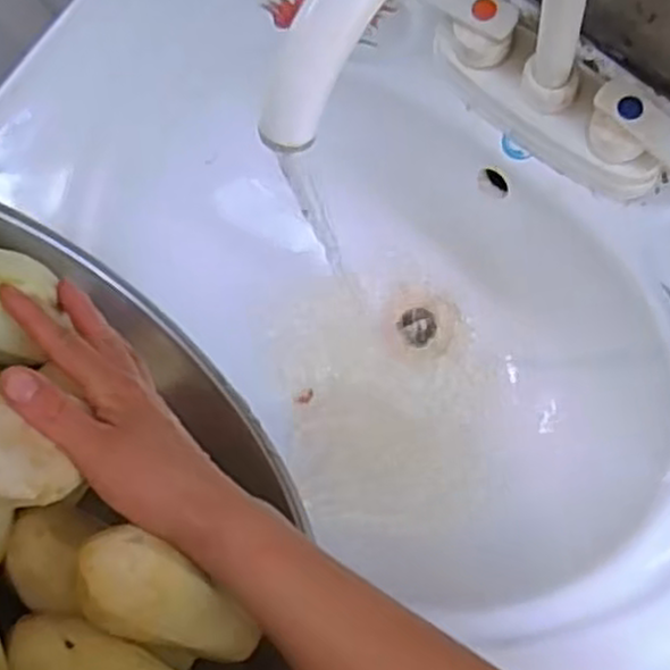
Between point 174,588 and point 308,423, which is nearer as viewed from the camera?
point 174,588

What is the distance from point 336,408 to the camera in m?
0.650

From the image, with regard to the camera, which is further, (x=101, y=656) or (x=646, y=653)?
(x=646, y=653)

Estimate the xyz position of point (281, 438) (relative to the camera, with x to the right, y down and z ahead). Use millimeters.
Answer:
(-39, 77, 631)

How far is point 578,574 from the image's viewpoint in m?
0.513

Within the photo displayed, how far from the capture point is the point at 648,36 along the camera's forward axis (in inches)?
19.37

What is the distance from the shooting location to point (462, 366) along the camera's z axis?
66.0cm

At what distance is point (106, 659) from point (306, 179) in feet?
1.254

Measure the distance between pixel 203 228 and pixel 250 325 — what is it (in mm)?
81

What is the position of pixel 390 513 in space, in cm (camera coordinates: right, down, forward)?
(4.0, 12.6, 59.3)

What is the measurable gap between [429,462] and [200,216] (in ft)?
0.825

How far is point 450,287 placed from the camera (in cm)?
66.7

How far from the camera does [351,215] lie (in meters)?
0.665

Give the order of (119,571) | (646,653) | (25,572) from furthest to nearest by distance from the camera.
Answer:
(646,653), (25,572), (119,571)

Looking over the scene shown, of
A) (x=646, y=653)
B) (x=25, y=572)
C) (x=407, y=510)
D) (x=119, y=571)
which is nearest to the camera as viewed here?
(x=119, y=571)

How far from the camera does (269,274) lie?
2.183 feet

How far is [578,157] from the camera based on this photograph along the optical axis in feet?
1.660

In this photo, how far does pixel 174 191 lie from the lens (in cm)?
63.5

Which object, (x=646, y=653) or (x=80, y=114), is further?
(x=80, y=114)

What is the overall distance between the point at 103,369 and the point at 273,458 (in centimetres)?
13.1

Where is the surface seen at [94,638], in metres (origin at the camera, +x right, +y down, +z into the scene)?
(-0.111, 0.142, 0.403)

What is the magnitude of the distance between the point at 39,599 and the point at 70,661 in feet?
0.157

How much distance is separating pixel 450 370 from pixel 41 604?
34.6 cm
